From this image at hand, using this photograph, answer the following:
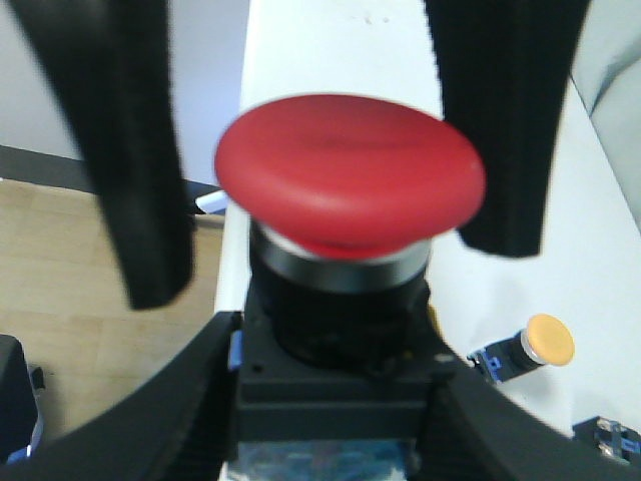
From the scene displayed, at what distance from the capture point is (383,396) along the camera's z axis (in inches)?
3.24

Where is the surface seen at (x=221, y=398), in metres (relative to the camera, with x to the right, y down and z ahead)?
(-0.017, 0.031, 0.090)

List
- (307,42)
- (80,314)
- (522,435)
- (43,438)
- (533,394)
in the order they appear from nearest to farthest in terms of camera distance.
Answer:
1. (522,435)
2. (533,394)
3. (307,42)
4. (43,438)
5. (80,314)

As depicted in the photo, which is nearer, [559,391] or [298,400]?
[298,400]

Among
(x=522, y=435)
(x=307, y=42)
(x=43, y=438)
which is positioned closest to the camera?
(x=522, y=435)

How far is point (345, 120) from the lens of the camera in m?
0.07

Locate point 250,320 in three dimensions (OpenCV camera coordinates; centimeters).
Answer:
(-1.2, 1.6, 8.9)

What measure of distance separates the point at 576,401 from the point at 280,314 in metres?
0.44

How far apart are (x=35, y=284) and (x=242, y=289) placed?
2.935ft

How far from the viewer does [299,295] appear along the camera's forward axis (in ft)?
0.24

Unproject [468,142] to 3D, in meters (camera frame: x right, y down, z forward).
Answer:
(0.021, -0.012, 0.069)

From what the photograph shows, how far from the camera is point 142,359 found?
1.07 metres

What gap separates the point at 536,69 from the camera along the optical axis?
0.238 feet

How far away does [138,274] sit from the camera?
0.07 metres

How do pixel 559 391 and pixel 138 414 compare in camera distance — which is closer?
pixel 138 414

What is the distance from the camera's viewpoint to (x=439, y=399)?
79 mm

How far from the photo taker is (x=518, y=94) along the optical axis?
7.2 cm

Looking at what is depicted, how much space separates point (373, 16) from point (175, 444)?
64.8cm

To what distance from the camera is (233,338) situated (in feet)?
0.32

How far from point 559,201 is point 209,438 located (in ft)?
1.85

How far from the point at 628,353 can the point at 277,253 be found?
0.52 meters

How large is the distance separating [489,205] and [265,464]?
0.06 metres

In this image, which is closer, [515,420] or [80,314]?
[515,420]
